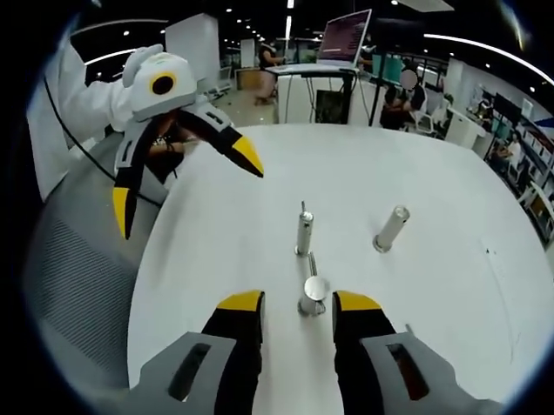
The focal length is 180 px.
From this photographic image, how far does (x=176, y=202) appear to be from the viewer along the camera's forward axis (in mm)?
288

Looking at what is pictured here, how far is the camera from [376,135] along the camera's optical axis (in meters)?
0.452

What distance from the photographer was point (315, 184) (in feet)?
0.980

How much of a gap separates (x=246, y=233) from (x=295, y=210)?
77 mm

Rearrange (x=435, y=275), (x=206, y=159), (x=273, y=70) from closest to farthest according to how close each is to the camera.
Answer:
(x=435, y=275) < (x=206, y=159) < (x=273, y=70)

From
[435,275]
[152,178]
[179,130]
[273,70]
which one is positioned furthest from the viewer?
[179,130]

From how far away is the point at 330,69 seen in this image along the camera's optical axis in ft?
1.345

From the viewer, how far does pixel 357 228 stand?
0.232 meters

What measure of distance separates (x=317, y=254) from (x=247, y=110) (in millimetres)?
3456

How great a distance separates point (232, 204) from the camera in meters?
0.276

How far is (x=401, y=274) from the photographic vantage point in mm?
177

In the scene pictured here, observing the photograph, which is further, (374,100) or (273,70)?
(374,100)

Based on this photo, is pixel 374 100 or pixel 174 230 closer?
pixel 174 230

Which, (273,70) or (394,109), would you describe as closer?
(273,70)

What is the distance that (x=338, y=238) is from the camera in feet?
0.732

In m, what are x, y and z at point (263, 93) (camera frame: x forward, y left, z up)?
(3.293, 0.315, 2.354)

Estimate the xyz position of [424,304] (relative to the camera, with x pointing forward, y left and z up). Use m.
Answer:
(0.143, -0.173, -0.115)

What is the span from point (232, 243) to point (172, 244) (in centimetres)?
9.3

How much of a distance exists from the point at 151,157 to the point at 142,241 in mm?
602

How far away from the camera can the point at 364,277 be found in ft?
0.597

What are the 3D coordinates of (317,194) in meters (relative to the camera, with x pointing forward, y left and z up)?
(0.283, -0.063, 0.021)

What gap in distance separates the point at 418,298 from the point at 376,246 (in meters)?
0.090

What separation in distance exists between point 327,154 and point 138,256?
41.2 cm
